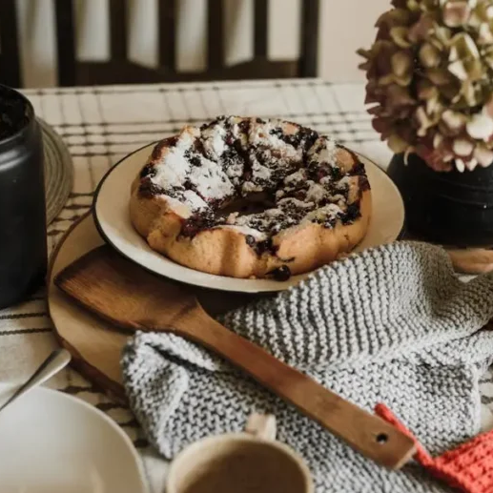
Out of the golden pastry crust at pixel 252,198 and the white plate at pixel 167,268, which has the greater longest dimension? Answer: the white plate
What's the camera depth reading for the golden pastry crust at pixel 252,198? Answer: about 45.5 inches
